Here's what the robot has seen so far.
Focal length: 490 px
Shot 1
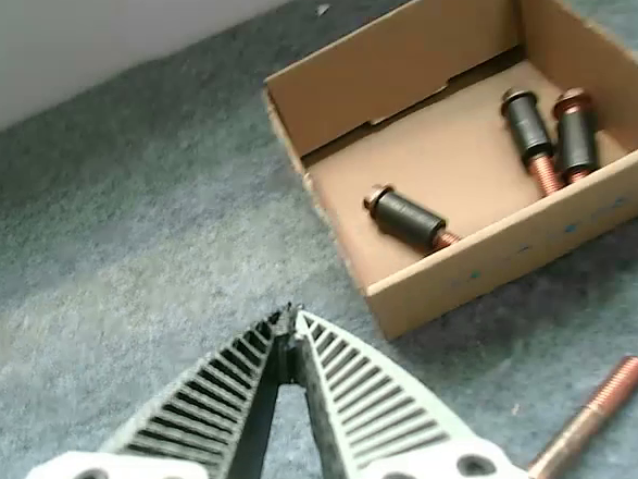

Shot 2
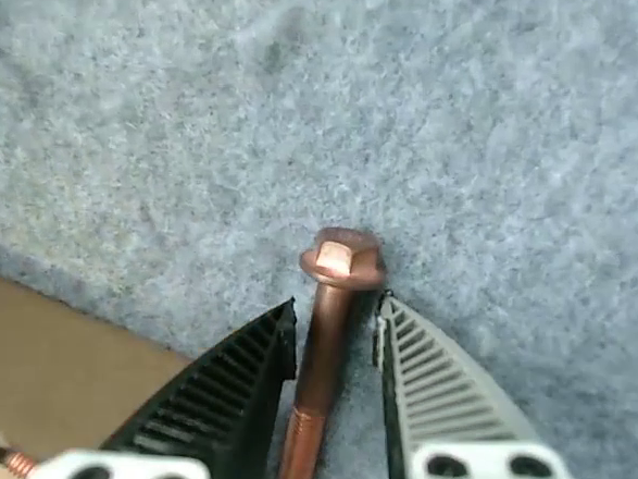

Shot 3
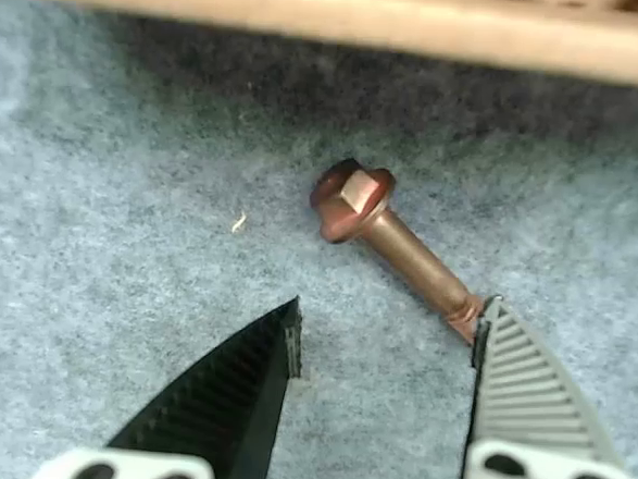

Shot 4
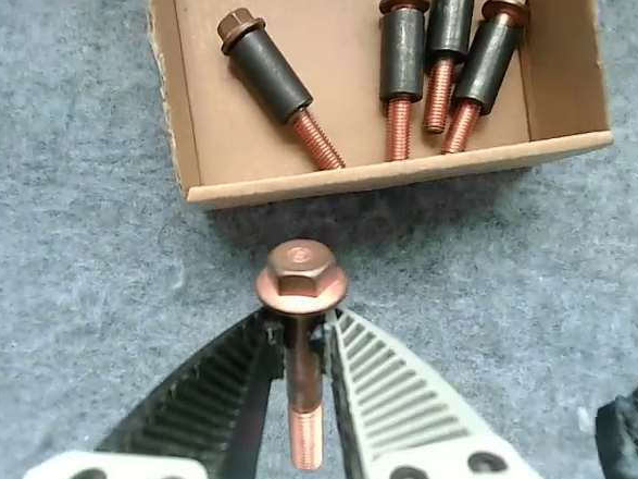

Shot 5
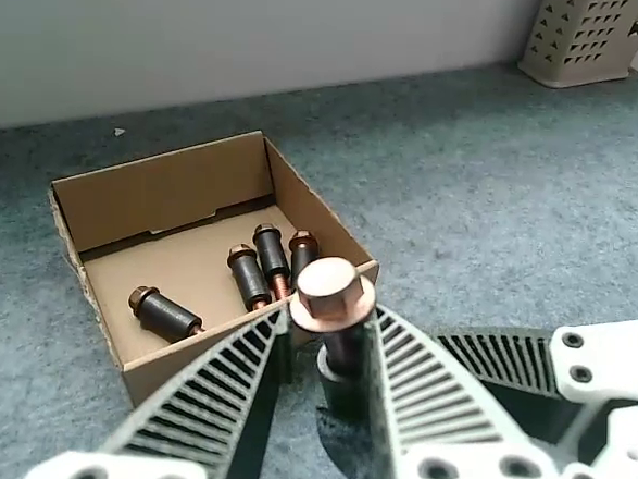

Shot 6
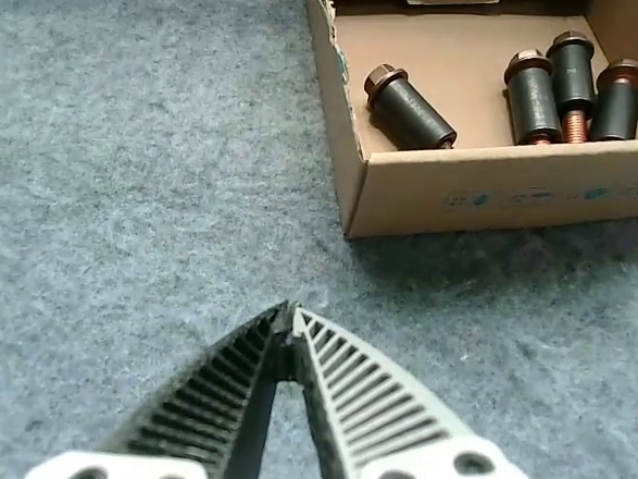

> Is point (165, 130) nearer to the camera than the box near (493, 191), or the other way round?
The box near (493, 191) is closest.
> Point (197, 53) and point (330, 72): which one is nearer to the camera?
Point (330, 72), I think.
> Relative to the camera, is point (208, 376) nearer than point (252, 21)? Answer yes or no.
Yes.
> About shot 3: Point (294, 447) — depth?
Roughly 15.8 centimetres from the viewpoint.
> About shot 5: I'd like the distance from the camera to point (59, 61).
Approximately 42.7 centimetres.
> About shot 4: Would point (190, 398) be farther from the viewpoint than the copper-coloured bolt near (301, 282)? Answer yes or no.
No.
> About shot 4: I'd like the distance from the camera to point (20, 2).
About 20.0 centimetres from the camera.
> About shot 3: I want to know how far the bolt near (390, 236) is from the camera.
It's about 11.1 centimetres away.
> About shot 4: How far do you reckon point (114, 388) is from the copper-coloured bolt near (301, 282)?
Approximately 13.0 centimetres.
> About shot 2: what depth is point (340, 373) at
I'd say 13.1 centimetres.
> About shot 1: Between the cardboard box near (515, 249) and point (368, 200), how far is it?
7.9 centimetres
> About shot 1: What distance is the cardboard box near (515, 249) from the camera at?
Around 20.8 centimetres.
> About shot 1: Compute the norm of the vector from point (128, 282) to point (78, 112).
Somewhere around 20.2 centimetres.
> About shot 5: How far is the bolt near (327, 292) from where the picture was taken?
I'd say 10.6 centimetres.
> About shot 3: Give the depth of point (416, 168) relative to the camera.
10.9 centimetres, roughly.
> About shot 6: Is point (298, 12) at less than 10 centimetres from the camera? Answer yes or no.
No.
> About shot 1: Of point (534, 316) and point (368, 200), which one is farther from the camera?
That's point (368, 200).
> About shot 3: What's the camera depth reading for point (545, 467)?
7.2 centimetres, roughly.
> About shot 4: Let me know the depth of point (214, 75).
Roughly 20.7 centimetres from the viewpoint.
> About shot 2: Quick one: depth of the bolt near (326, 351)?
About 11.7 centimetres.
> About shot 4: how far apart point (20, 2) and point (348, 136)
That's roughly 14.5 centimetres.
